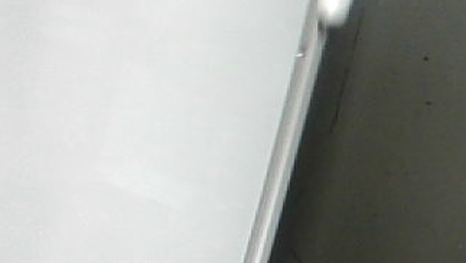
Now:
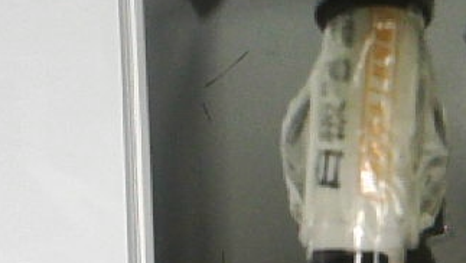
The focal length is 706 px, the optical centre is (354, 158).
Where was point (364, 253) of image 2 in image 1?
moved
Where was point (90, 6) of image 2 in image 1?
out of view
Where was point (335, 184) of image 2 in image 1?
moved
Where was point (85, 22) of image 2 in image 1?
out of view
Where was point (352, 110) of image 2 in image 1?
moved
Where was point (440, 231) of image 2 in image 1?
out of view
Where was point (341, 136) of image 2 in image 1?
out of view
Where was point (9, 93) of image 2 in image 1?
out of view
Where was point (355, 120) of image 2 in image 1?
out of view
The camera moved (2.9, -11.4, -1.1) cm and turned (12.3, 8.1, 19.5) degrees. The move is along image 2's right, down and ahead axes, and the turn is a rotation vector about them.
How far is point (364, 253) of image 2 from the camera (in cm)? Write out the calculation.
In image 1: it moved, so can't triangulate
Estimated depth ~ 10.7 cm
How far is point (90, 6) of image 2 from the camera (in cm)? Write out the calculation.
In image 1: out of view, so can't triangulate
Estimated depth ~ 45.0 cm
